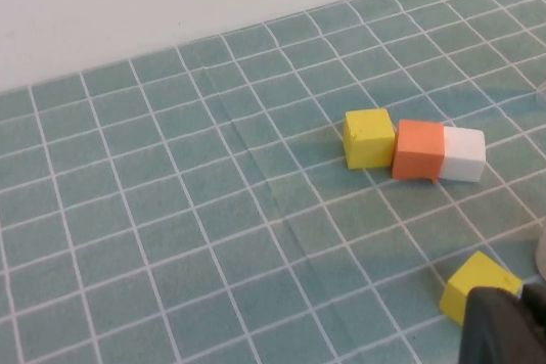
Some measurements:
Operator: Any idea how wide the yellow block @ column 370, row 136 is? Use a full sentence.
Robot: The physical width of the yellow block @ column 370, row 136 comes out to 4.1 cm.
